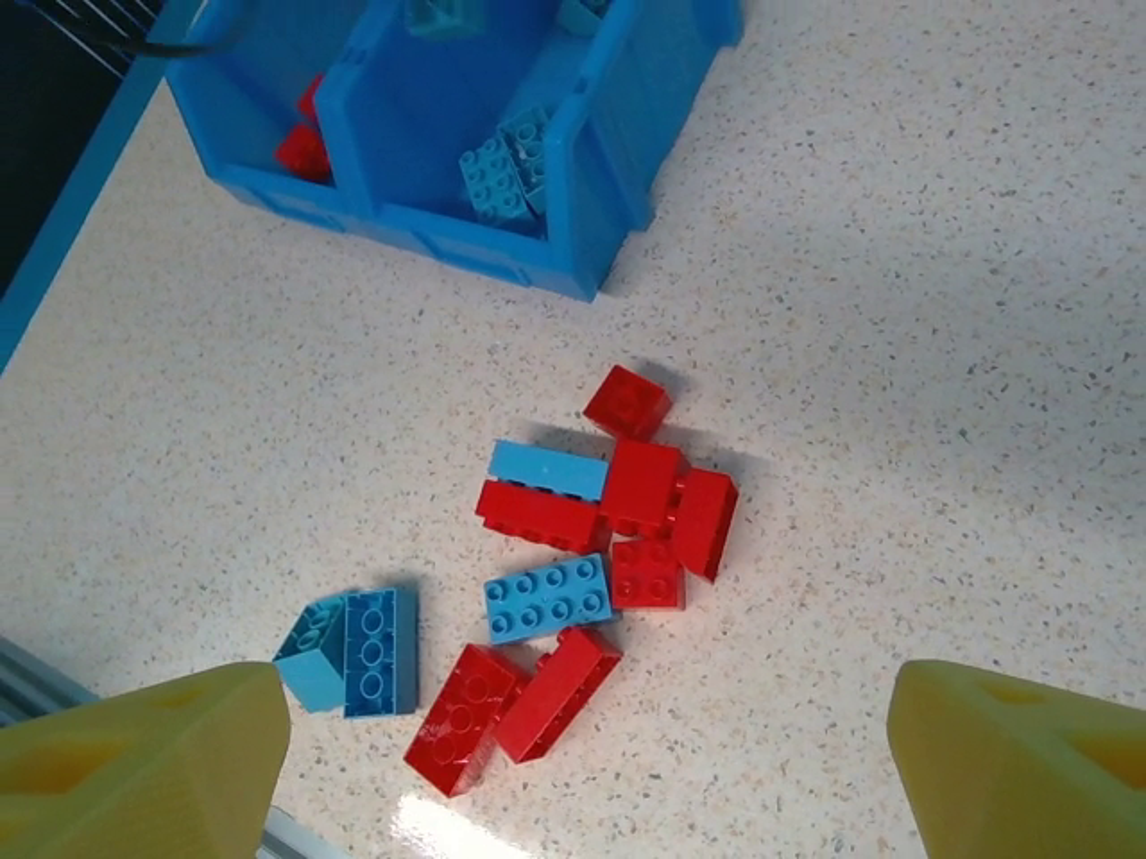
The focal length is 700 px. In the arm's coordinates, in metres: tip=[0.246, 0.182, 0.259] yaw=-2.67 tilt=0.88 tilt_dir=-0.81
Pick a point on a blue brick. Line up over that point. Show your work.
Blue brick: at (575, 475)
Where the gripper would land: (769, 705)
Gap right in the picture ≈ -0.078 m
Gap up in the picture ≈ 0.106 m
Picture right, in the arm's axes = (cos(yaw), sin(yaw)) = (cos(-2.67), sin(-2.67)) = (-0.891, -0.454)
Picture up, in the arm's axes = (-sin(yaw), cos(yaw)) = (0.454, -0.891)
Move = gap right * picture right + gap up * picture up = -0.078 * (-0.891, -0.454) + 0.106 * (0.454, -0.891) = (0.118, -0.059) m
Target = tip + move = (0.246, 0.182) + (0.118, -0.059) = (0.364, 0.123) m
Length of the move = sqrt(0.118^2 + (-0.059)^2) = 0.132 m
Already lined up (within 0.02 m)? 0.132 >= 0.02, so no
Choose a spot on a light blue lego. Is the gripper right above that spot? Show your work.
Light blue lego: at (487, 169)
Where the gripper would land: (769, 705)
Gap right in the picture ≈ -0.135 m
Gap up in the picture ≈ 0.315 m
Picture right, in the arm's axes = (cos(yaw), sin(yaw)) = (cos(-2.67), sin(-2.67)) = (-0.891, -0.454)
Picture up, in the arm's axes = (-sin(yaw), cos(yaw)) = (0.454, -0.891)
Move = gap right * picture right + gap up * picture up = -0.135 * (-0.891, -0.454) + 0.315 * (0.454, -0.891) = (0.263, -0.219) m
Target = tip + move = (0.246, 0.182) + (0.263, -0.219) = (0.509, -0.037) m
Length of the move = sqrt(0.263^2 + (-0.219)^2) = 0.342 m
Lined up (within 0.02 m)? 0.342 >= 0.02, so no
